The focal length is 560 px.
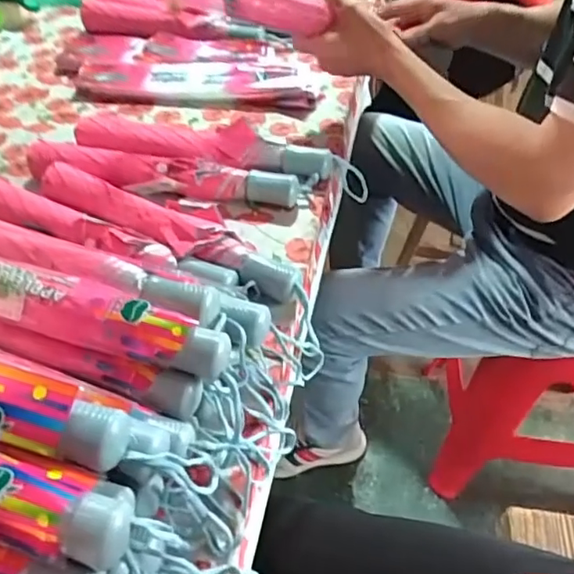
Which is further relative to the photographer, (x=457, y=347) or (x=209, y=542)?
(x=457, y=347)

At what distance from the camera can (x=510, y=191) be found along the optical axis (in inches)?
24.44

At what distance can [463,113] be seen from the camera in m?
0.637

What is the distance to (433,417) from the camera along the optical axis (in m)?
1.373

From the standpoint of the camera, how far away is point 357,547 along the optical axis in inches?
20.32

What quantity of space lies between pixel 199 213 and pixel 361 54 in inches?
11.71

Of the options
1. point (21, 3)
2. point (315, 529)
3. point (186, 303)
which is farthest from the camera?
point (21, 3)

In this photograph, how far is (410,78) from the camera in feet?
2.335

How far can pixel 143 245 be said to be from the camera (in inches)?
22.75

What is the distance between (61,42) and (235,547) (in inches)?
37.22

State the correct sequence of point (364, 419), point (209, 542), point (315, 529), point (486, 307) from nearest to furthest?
point (209, 542), point (315, 529), point (486, 307), point (364, 419)

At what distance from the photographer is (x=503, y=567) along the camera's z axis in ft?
1.545

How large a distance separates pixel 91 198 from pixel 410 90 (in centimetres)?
41.0

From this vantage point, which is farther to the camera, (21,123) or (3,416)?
(21,123)

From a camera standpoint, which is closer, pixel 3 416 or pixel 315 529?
pixel 3 416

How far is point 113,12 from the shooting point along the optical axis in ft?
3.309

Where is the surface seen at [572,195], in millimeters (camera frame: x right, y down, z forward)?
(305, -98, 614)

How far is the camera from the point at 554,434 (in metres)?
1.352

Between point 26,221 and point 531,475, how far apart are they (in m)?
1.097

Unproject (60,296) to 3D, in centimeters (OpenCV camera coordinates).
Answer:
(-17.2, 0.8, 42.4)

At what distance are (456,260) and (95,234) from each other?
55.6cm

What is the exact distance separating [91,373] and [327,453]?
862mm

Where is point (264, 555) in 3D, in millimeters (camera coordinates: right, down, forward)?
(-21, 251, 517)
